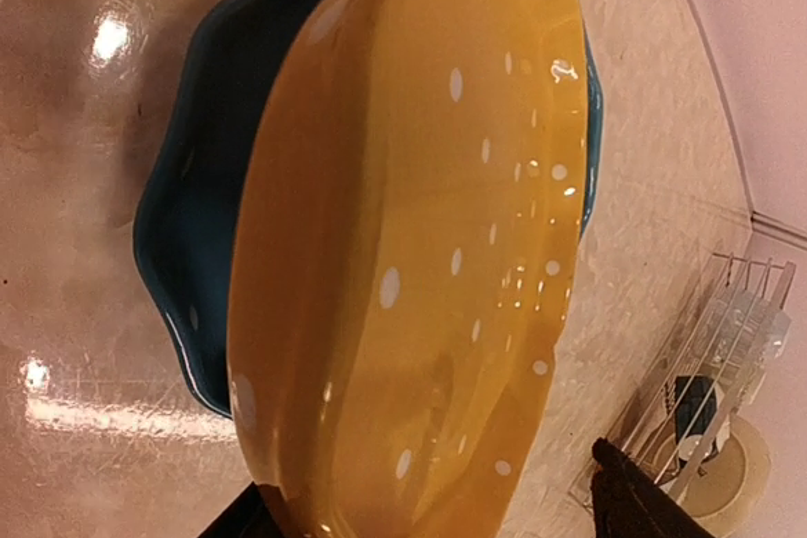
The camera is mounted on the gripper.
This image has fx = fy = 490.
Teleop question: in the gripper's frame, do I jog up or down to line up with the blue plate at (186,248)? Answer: It's up.
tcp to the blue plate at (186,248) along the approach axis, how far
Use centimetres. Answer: Around 3.4 cm to go.
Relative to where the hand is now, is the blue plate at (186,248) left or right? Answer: It's left for the blue plate at (186,248).
